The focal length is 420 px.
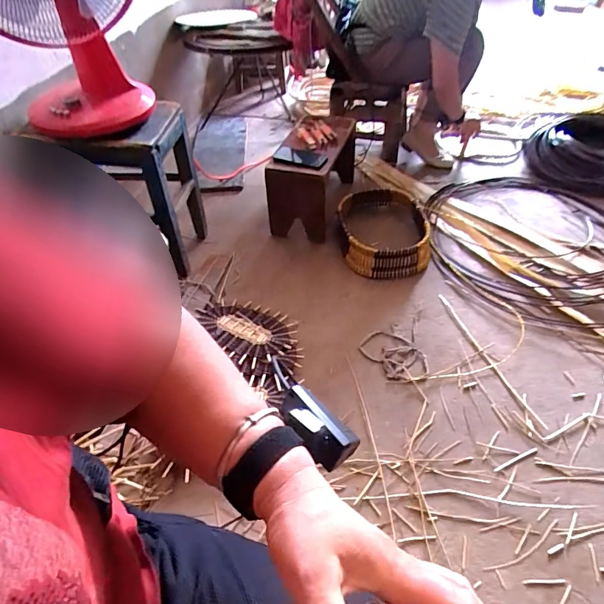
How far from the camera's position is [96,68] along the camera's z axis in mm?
1065

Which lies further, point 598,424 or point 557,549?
point 598,424

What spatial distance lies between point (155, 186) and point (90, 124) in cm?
21.1

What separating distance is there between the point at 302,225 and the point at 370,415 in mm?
781

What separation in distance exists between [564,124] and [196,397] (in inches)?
86.95

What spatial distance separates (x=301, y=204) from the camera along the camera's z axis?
134.8cm

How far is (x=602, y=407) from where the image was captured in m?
0.994

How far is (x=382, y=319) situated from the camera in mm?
1196

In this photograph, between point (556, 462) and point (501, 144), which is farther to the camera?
point (501, 144)

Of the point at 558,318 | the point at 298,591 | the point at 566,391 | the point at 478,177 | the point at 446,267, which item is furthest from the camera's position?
the point at 478,177

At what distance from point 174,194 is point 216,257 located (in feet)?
0.801

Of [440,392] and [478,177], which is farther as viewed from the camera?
[478,177]

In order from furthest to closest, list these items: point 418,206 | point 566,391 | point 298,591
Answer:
point 418,206, point 566,391, point 298,591

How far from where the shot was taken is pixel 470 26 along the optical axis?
153.5 centimetres

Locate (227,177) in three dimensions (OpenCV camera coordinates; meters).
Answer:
(-0.309, -0.512, 1.767)

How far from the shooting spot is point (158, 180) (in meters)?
1.143

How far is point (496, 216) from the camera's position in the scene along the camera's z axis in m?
1.513

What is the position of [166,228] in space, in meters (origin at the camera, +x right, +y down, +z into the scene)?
(-0.399, -0.216, 1.264)

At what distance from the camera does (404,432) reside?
3.164 ft

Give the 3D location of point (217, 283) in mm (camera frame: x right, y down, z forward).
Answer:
(-276, -60, 1394)

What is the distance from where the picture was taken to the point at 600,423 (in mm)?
967

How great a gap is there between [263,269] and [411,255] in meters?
0.481

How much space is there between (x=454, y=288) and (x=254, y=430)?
112.0 centimetres
